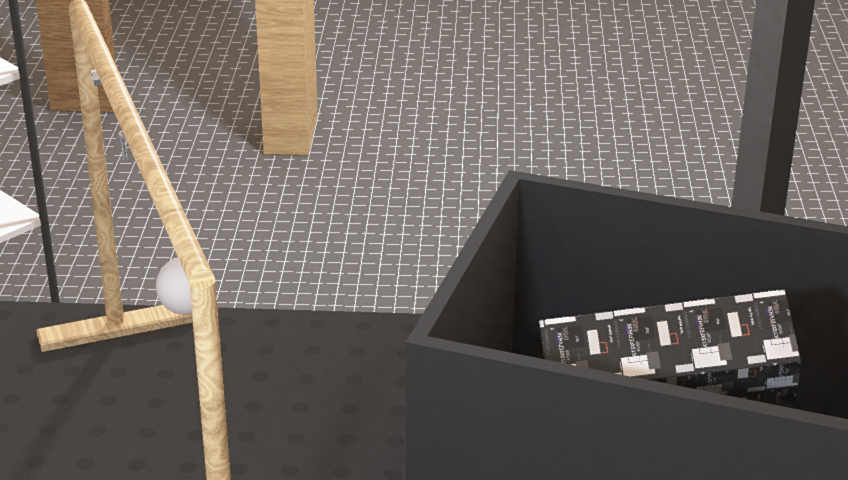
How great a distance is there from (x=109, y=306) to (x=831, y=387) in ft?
2.394

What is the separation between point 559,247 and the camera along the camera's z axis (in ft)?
5.007

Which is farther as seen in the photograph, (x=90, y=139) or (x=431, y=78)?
(x=431, y=78)

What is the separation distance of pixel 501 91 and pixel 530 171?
17.33 inches

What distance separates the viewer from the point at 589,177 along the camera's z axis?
151.30 inches

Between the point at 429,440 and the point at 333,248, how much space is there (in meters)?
2.258

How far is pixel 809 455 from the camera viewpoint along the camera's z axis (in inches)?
47.36

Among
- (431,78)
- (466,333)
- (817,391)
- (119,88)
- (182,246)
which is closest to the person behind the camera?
(182,246)

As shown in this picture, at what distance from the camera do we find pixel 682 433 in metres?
1.231

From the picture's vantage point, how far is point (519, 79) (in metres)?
4.302

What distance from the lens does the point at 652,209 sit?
1.472 metres

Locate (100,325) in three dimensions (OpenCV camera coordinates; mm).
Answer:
(-338, 89, 1662)

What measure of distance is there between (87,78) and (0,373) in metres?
0.324

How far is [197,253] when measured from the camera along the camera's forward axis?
110.1 cm

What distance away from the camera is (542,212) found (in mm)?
1513

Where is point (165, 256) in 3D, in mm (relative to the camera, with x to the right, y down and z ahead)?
(-574, 37, 3530)

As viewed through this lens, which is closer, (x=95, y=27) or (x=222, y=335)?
(x=95, y=27)
